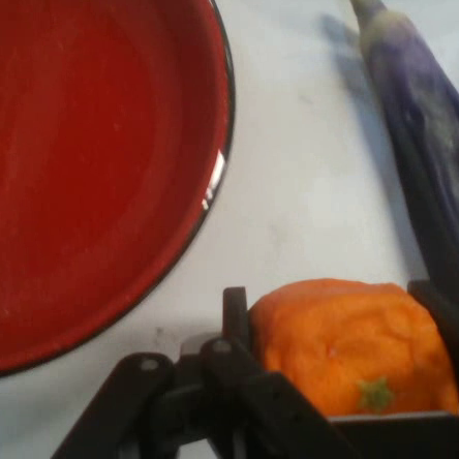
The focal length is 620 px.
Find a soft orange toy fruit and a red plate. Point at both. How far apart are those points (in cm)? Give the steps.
Soft orange toy fruit: pixel (358, 345), depth ≈ 14.5 cm
Red plate: pixel (57, 99), depth ≈ 30.1 cm
Offset across the image ≈ 13.8 cm
Depth offset = 30.1 − 14.5 = 15.6 cm
Total distance = √(offset across the image² + depth offset²) = √(13.8² + 15.6²) = 20.8 cm
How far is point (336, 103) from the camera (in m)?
0.32
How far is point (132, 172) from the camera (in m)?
0.30
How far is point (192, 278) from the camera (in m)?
0.30
